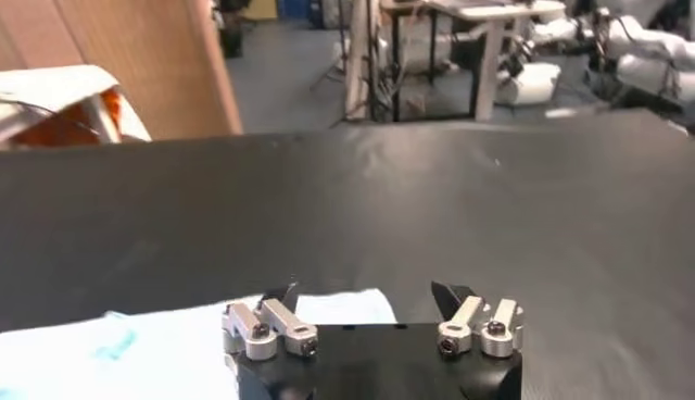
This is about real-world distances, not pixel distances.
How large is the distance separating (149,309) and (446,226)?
0.813 feet

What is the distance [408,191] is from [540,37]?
1635 mm

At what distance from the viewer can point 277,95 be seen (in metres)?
3.219

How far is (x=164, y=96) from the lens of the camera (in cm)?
175.4

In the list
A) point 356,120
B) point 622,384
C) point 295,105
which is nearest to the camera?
point 622,384

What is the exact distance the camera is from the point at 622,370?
0.203m

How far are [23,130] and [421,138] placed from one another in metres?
1.083

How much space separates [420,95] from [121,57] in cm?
206.0

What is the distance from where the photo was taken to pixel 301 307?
0.841ft

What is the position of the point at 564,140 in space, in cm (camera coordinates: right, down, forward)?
(25.2, -7.7, 41.7)

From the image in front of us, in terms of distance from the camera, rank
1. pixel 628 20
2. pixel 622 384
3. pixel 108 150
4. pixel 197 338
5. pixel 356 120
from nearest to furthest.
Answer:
pixel 622 384 < pixel 197 338 < pixel 108 150 < pixel 628 20 < pixel 356 120

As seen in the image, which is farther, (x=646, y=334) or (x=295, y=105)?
(x=295, y=105)

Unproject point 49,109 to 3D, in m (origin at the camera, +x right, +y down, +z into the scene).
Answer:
(-0.728, -0.234, 0.858)

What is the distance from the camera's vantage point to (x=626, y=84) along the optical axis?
160.4 cm

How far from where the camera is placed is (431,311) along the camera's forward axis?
0.807 ft

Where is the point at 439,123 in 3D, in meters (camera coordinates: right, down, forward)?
(0.119, -0.110, 0.475)

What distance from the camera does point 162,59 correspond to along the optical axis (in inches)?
65.99

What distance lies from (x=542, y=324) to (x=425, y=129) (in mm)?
294

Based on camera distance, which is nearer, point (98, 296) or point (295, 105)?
point (98, 296)

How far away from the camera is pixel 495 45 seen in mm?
1420

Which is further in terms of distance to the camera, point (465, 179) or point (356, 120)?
point (356, 120)

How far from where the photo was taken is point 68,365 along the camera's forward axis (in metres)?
0.233

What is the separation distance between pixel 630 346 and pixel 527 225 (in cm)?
11.6
